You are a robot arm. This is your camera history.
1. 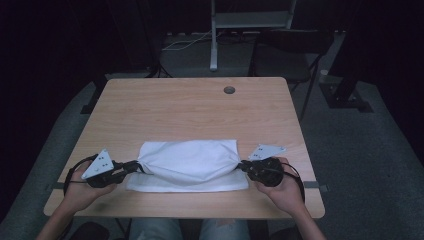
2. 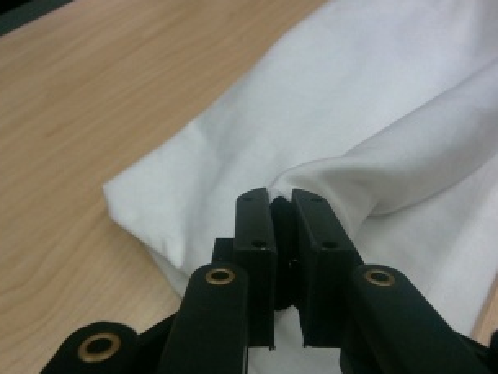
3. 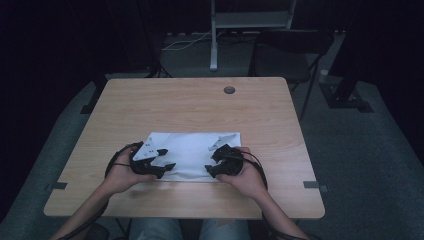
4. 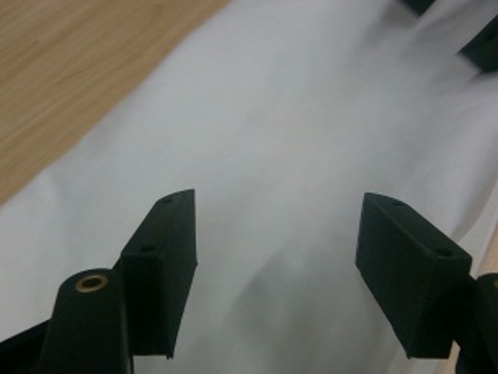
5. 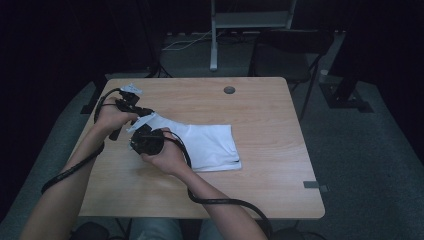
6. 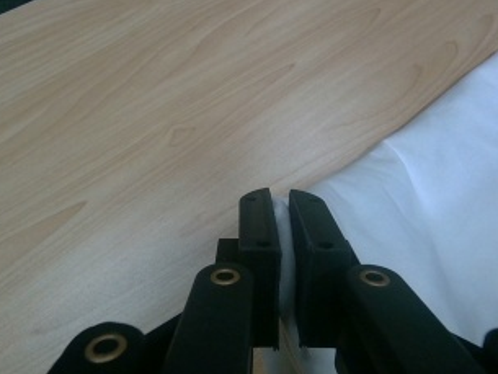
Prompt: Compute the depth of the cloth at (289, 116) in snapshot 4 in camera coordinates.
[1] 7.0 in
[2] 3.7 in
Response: [1]

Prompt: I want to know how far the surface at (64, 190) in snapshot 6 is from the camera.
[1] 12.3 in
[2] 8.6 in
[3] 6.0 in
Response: [2]

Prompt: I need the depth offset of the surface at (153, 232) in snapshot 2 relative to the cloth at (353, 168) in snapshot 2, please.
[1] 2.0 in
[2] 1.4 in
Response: [2]

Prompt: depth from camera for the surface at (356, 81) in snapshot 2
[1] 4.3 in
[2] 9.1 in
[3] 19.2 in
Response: [2]

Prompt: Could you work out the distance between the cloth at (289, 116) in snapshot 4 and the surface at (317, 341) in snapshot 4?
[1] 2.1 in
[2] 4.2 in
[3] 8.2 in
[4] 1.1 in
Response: [2]

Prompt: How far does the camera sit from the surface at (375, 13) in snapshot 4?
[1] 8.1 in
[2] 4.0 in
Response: [1]

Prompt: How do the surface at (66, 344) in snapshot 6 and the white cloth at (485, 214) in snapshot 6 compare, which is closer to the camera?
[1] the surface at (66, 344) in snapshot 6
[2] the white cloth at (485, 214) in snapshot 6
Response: [1]

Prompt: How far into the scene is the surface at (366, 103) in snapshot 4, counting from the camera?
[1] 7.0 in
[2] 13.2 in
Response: [1]

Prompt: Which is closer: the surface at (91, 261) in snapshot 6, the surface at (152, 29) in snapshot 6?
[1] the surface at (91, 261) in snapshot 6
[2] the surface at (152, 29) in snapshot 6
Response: [1]

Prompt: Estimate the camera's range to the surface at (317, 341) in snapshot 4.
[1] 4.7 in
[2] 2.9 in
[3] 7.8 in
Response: [1]

